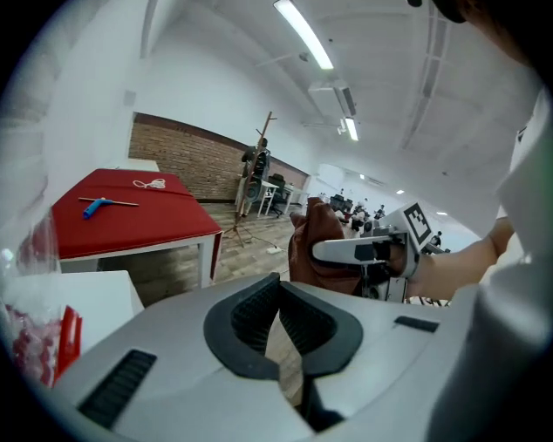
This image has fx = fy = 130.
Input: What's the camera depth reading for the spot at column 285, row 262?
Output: 172 centimeters.
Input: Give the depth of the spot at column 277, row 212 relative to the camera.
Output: 336 centimeters.
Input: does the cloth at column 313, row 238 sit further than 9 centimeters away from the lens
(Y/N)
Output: Y.
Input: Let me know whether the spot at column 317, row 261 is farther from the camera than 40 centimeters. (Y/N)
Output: N.
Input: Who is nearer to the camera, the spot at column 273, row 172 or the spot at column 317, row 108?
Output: The spot at column 317, row 108.
